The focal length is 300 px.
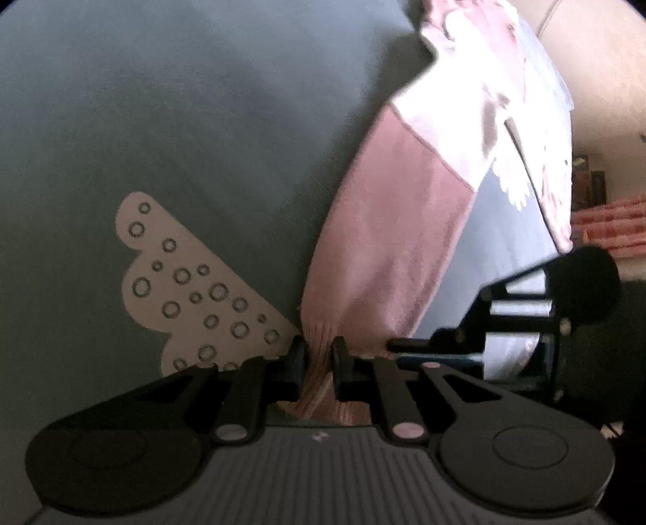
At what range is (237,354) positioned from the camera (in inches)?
5.72

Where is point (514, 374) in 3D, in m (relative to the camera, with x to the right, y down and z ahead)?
(0.252, 0.130, 0.319)

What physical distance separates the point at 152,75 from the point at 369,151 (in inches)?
5.70

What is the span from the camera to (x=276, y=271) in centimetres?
15.9

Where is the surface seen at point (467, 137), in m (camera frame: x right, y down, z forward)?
(0.142, -0.133, 0.246)

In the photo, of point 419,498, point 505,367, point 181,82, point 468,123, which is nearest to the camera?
point 419,498

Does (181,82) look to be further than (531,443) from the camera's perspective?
Yes

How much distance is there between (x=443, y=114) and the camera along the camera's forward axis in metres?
0.228

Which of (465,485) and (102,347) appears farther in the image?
(102,347)

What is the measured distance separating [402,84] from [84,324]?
281 mm

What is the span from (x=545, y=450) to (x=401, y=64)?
28.8cm

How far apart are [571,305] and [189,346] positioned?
18.1 cm

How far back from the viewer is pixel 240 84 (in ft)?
0.487

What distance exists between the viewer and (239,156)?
149mm

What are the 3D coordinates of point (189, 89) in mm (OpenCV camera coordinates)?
(-73, -103, 134)

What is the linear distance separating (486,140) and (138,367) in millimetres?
350

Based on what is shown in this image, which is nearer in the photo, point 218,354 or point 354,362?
point 354,362

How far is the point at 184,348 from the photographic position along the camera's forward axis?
13.2 centimetres

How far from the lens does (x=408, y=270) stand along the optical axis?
19.4 centimetres

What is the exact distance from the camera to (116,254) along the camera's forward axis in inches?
4.62

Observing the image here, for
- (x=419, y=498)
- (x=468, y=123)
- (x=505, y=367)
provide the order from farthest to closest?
(x=505, y=367), (x=468, y=123), (x=419, y=498)

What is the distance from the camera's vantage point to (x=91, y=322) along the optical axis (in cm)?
10.9

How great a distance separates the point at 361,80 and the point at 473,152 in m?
0.133
